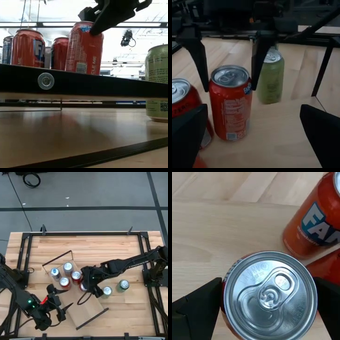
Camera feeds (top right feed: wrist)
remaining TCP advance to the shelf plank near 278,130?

0.142 m more.

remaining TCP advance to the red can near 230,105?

0.087 m more.

